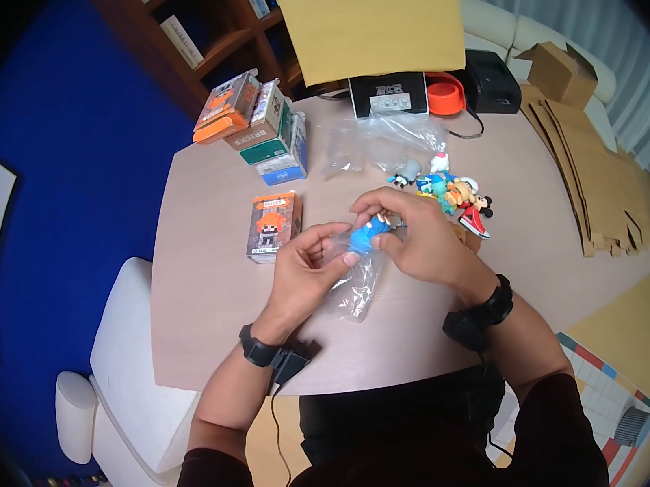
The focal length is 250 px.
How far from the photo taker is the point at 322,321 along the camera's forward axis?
368 mm

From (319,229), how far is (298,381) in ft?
0.77

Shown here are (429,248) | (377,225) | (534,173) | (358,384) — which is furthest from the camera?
(534,173)

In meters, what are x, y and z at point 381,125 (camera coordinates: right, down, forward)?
(0.099, -0.213, 0.405)

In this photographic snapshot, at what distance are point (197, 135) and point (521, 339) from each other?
0.51 metres

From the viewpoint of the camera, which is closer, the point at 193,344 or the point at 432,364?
the point at 432,364

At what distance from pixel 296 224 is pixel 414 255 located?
0.729ft

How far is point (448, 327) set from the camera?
0.826ft

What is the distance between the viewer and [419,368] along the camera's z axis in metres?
0.31

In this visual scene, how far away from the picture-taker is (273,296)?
0.30 meters

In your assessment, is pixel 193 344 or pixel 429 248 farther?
pixel 193 344

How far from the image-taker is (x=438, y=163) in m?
0.38

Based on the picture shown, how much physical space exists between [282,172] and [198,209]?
0.29 m

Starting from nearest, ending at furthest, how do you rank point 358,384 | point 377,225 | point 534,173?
point 377,225 → point 358,384 → point 534,173

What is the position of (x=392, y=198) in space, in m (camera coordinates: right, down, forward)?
(0.068, -0.047, 0.248)

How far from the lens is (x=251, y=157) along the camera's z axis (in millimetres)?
403

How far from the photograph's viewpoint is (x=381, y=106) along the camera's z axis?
42.9cm

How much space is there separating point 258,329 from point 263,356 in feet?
0.12

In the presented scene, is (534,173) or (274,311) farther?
(534,173)

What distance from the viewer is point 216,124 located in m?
0.30

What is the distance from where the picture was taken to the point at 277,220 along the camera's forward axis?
0.41 metres

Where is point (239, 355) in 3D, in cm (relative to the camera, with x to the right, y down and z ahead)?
(-11.7, 15.0, 29.9)

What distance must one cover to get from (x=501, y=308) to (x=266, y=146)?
407 millimetres
